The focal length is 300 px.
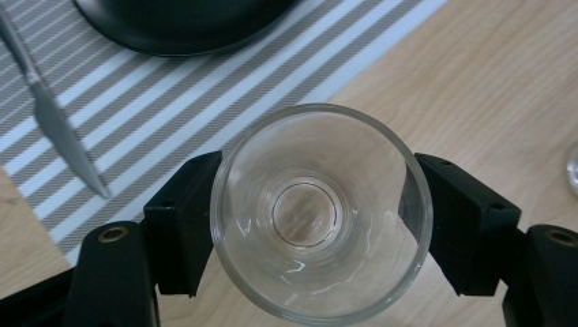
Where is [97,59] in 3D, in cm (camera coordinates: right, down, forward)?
(-16.3, -8.9, 25.0)

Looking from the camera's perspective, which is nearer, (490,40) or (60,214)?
(60,214)

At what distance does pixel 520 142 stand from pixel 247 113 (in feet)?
0.706

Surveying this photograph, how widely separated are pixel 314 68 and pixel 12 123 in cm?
25.0

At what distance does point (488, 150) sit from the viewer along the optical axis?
22.8 centimetres

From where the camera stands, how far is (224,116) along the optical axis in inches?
9.35

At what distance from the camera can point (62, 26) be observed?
257mm

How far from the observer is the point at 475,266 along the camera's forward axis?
7.5 centimetres

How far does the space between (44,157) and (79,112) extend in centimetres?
4.4

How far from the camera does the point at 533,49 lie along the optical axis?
0.801 ft

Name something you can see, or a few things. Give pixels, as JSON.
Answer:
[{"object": "glass", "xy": [321, 215]}]

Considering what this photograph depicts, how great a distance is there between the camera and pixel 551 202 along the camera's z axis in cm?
21.9

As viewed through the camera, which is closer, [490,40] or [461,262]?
[461,262]

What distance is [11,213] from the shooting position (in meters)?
0.226

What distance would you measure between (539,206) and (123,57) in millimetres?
351

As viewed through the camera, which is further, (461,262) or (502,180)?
(502,180)

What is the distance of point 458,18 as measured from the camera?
251 millimetres

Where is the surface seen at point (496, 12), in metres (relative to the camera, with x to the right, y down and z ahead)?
(0.178, -0.129, 0.251)
